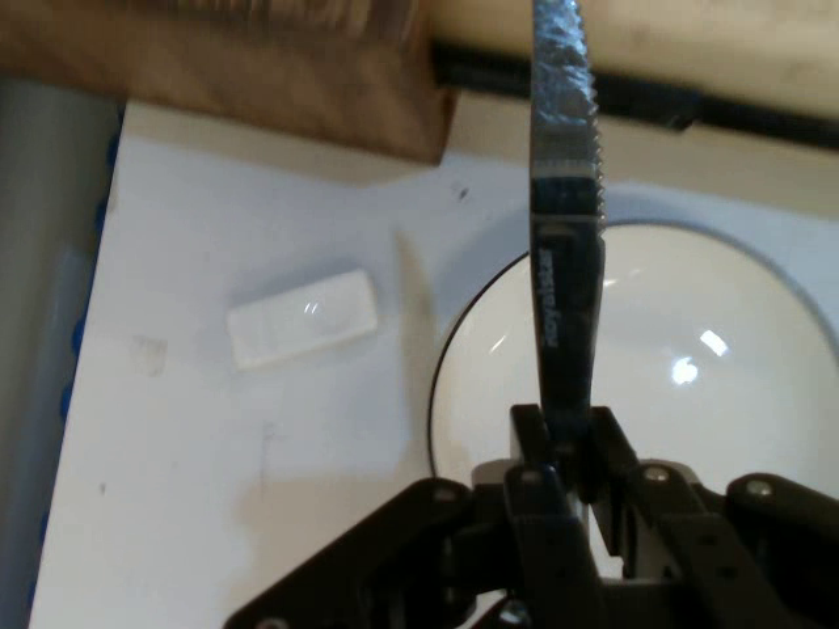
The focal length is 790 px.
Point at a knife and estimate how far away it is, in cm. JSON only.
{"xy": [566, 235], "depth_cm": 15.4}
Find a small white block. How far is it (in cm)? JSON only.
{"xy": [302, 320], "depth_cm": 38.5}
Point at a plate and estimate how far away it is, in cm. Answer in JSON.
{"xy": [683, 379], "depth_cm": 37.1}
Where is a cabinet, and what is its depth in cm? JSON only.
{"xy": [236, 66], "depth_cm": 31.7}
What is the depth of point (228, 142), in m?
0.412
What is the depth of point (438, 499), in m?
0.132
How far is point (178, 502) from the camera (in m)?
0.399
